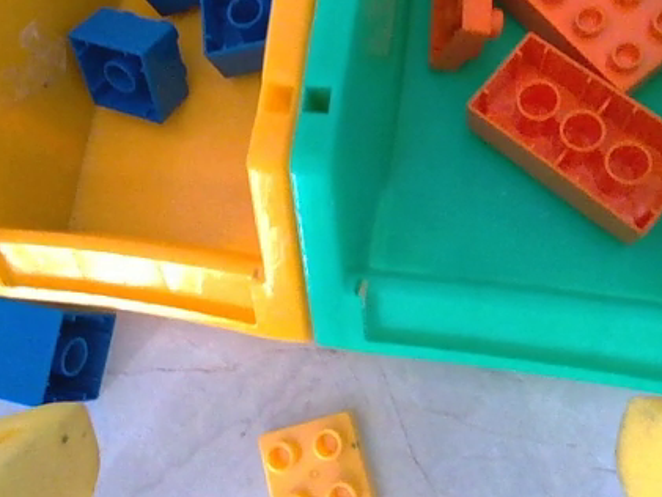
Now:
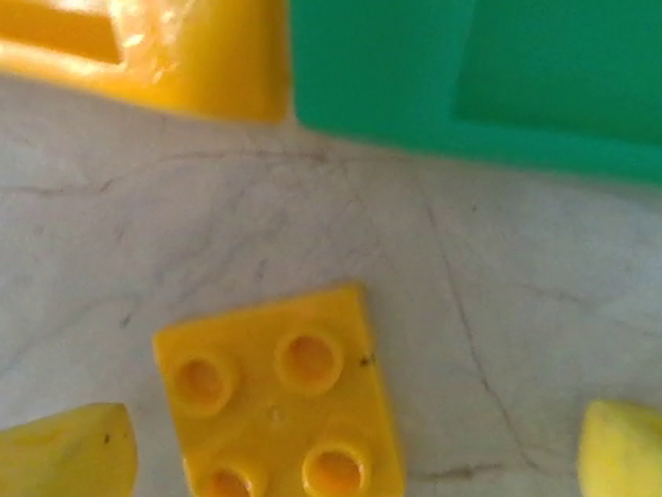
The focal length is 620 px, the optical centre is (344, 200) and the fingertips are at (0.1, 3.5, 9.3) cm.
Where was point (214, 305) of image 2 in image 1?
[286, 422]
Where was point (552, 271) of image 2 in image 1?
[443, 402]
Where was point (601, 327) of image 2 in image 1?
[468, 429]
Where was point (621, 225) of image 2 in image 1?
[472, 380]
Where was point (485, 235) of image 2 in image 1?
[410, 386]
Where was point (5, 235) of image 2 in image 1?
[186, 392]
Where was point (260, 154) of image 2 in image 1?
[306, 350]
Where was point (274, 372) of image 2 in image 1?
[312, 451]
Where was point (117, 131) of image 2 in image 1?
[239, 339]
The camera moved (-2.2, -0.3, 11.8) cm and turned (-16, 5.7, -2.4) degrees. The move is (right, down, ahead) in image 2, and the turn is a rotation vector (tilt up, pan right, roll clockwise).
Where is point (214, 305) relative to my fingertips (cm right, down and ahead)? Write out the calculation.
Same point in image 1: (286, 422)
Lens distortion: small
Without the rotation = (286, 422) rotated by (16, -5.7, 2.4) degrees = (222, 238)
Parallax in y = 238 - 305 = -67 px
Pixels from centre = 238 - 200 = 38 px
Depth = (focal length * move down - pixels from centre * move ahead) / parallax = (620 * (-0.3) - 38 * 11.8) / (-67) = (-186 - 448.4) / (-67) = -634.4 / (-67) = 9.5 cm
Right of the camera = (x - centre x) * depth / focal length = (214 - 344) * 9.5 / 620 = -2.0 cm
Down from the camera = (y - centre y) * depth / focal length = (305 - 200) * 9.5 / 620 = 1.6 cm
Offset = (right, down, depth) - fingertips = (-2.0, 1.6, 9.5) - (0.1, 3.5, 9.3) = (-2.1, -1.9, 0.2) cm
Would closing now pinch that exact spot? maybe
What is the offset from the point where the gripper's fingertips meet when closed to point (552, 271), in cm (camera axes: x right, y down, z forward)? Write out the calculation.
Same point in image 1: (443, 402)
Lens distortion: small
Without the rotation = (443, 402) rotated by (16, -5.7, 2.4) degrees = (372, 223)
Parallax in x = 372 - 552 = -180 px
Pixels from centre = 372 - 344 = 28 px
Depth = (focal length * move right - pixels from centre * move ahead) / parallax = (620 * (-2.2) - 28 * 11.8) / (-180) = (-1364 - 330.4) / (-180) = -1694.4 / (-180) = 9.4 cm
Right of the camera = (x - centre x) * depth / focal length = (552 - 344) * 9.4 / 620 = 3.2 cm
Down from the camera = (y - centre y) * depth / focal length = (271 - 200) * 9.4 / 620 = 1.1 cm
Offset = (right, down, depth) - fingertips = (3.2, 1.1, 9.4) - (0.1, 3.5, 9.3) = (3.1, -2.4, 0.1) cm
Would closing now pinch that exact spot? no
